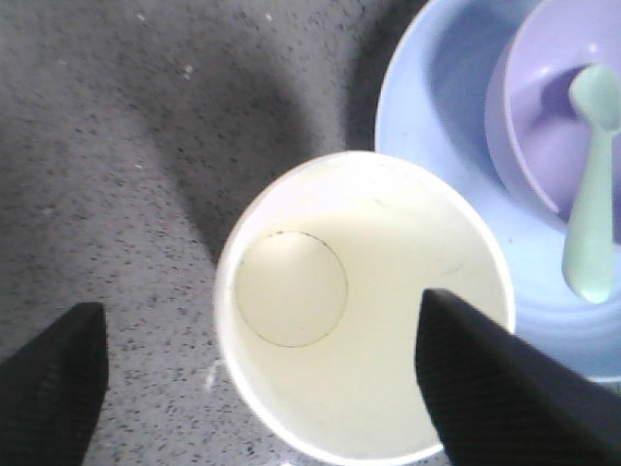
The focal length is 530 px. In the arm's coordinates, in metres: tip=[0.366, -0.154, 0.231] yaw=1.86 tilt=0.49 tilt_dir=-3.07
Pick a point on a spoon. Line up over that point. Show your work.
Spoon: at (595, 93)
Spot straight below the gripper: (242, 309)
Offset right in the picture ≈ 0.200 m
Offset up in the picture ≈ 0.103 m
Picture right, in the arm's axes = (cos(yaw), sin(yaw)) = (cos(1.86), sin(1.86)) = (-0.285, 0.958)
Picture up, in the arm's axes = (-sin(yaw), cos(yaw)) = (-0.958, -0.285)
Move = offset right * picture right + offset up * picture up = 0.200 * (-0.285, 0.958) + 0.103 * (-0.958, -0.285) = (-0.156, 0.162) m
New position = tip + move = (0.366, -0.154) + (-0.156, 0.162) = (0.210, 0.008) m
Length of the move = sqrt((-0.156)^2 + 0.162^2) = 0.225 m
Lined up already (within 0.02 m)? 0.225 >= 0.02, so no
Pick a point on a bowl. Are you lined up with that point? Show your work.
Bowl: at (329, 262)
Spot straight below the gripper: (242, 309)
Offset right in the picture ≈ 0.055 m
Offset up in the picture ≈ 0.011 m
Picture right, in the arm's axes = (cos(yaw), sin(yaw)) = (cos(1.86), sin(1.86)) = (-0.285, 0.958)
Picture up, in the arm's axes = (-sin(yaw), cos(yaw)) = (-0.958, -0.285)
Move = offset right * picture right + offset up * picture up = 0.055 * (-0.285, 0.958) + 0.011 * (-0.958, -0.285) = (-0.026, 0.050) m
New position = tip + move = (0.366, -0.154) + (-0.026, 0.050) = (0.340, -0.104) m
Length of the move = sqrt((-0.026)^2 + 0.050^2) = 0.056 m
Lined up (within 0.02 m)? 0.056 >= 0.02, so no
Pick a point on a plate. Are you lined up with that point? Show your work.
Plate: at (430, 114)
Spot straight below the gripper: (242, 309)
Offset right in the picture ≈ 0.109 m
Offset up in the picture ≈ 0.089 m
Picture right, in the arm's axes = (cos(yaw), sin(yaw)) = (cos(1.86), sin(1.86)) = (-0.285, 0.958)
Picture up, in the arm's axes = (-sin(yaw), cos(yaw)) = (-0.958, -0.285)
Move = offset right * picture right + offset up * picture up = 0.109 * (-0.285, 0.958) + 0.089 * (-0.958, -0.285) = (-0.116, 0.079) m
New position = tip + move = (0.366, -0.154) + (-0.116, 0.079) = (0.250, -0.075) m
Length of the move = sqrt((-0.116)^2 + 0.079^2) = 0.140 m
Lined up (within 0.02 m)? 0.140 >= 0.02, so no
